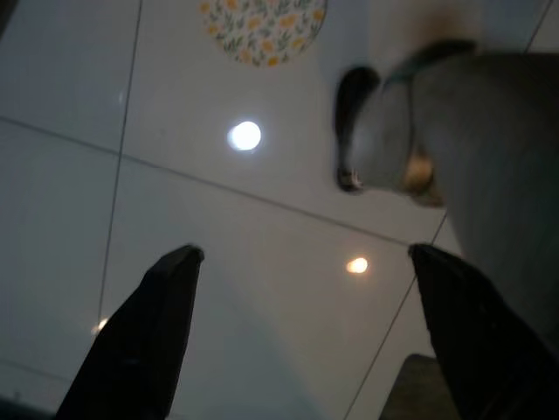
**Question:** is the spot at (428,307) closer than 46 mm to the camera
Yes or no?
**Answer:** no

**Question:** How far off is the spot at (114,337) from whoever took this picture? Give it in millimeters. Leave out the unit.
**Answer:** 70

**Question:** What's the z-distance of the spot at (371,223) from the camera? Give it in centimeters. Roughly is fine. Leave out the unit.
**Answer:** 66

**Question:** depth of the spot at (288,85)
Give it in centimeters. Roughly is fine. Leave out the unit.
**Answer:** 60

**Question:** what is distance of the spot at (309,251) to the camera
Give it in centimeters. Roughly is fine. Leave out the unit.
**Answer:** 68

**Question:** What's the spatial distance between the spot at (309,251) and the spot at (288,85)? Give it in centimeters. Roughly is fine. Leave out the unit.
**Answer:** 30

